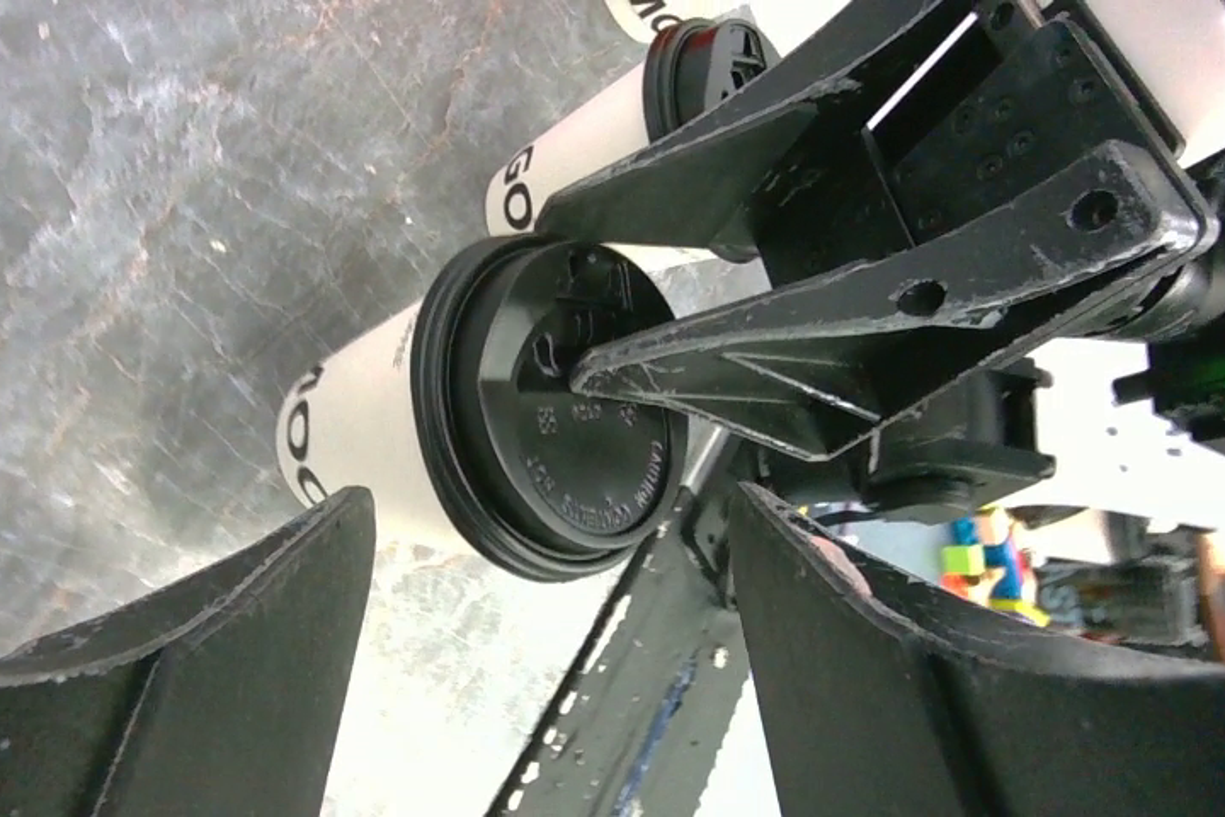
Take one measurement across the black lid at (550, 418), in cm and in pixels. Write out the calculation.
Real span: about 8.5 cm
Opposite edges: (526, 235), (571, 577)
Apparent span = sqrt((571 - 526)^2 + (577 - 235)^2) = 345 px
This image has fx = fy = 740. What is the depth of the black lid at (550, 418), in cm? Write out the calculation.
Depth = focal length * real span / apparent span = 740 * 8.5 / 345 = 18.2 cm
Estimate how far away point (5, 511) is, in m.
0.194
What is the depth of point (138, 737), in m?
0.065
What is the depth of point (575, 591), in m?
0.341
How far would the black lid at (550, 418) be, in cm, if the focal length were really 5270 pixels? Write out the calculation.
Depth = focal length * real span / apparent span = 5270 * 8.5 / 345 = 129.8 cm
